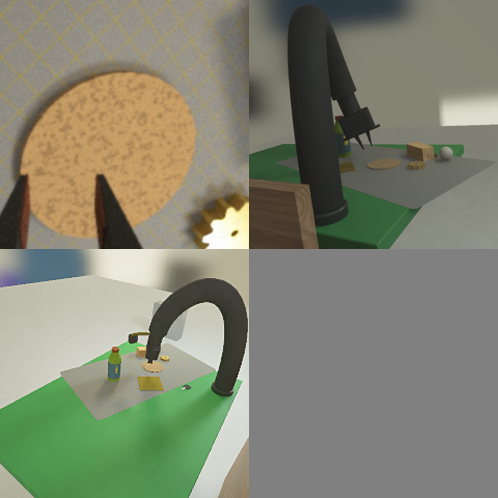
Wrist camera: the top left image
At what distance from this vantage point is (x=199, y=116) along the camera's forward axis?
0.21 metres

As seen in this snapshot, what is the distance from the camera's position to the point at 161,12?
0.18m

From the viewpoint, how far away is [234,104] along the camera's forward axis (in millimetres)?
222

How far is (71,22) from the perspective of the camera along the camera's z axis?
16.1 centimetres

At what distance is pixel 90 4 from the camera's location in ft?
0.53
